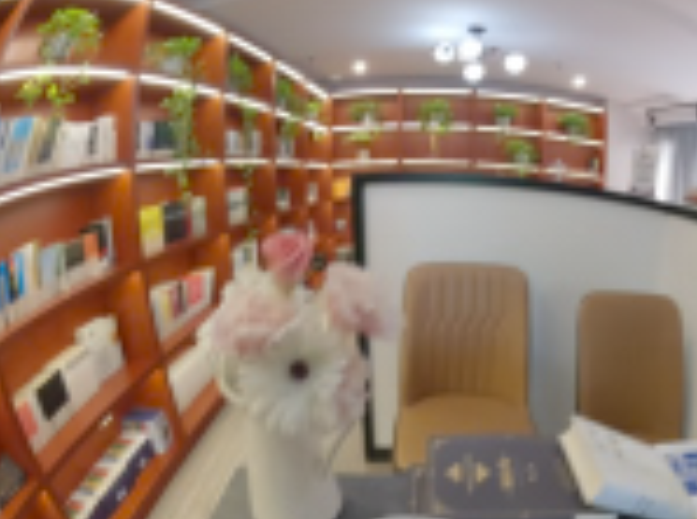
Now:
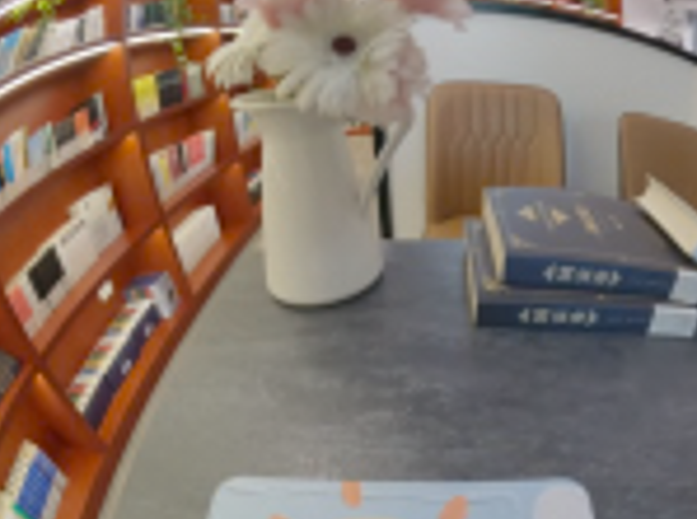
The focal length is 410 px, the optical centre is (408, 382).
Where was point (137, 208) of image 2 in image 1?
[138, 344]
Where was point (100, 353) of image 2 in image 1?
[97, 475]
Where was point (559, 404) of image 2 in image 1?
out of view
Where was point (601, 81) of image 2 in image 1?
[570, 250]
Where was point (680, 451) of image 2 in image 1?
out of view
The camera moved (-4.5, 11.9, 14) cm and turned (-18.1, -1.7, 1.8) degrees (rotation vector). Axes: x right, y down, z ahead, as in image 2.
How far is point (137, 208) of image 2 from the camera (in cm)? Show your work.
Same point in image 1: (138, 344)
Lens distortion: too large to triangulate
Depth ~ 127.1 cm
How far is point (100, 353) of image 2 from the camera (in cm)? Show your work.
Same point in image 1: (97, 475)
Lens distortion: too large to triangulate
Depth ~ 127.0 cm
